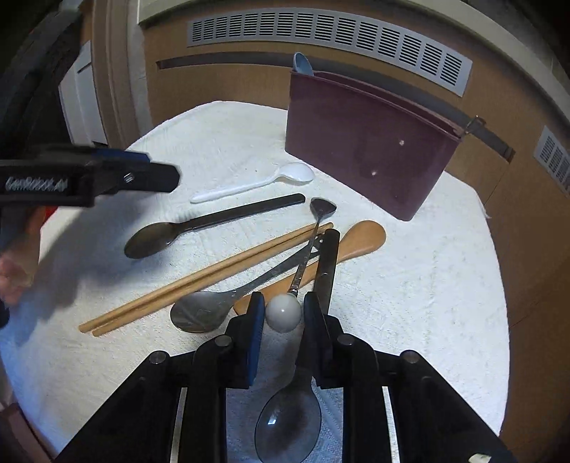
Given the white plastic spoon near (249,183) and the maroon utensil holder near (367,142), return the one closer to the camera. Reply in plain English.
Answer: The nearer one is the maroon utensil holder.
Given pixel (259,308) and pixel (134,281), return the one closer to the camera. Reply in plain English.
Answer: The nearer one is pixel (259,308).
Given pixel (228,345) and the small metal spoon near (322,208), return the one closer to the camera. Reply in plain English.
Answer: The nearer one is pixel (228,345).
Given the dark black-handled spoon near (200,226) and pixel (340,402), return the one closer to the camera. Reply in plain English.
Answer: The nearer one is pixel (340,402).
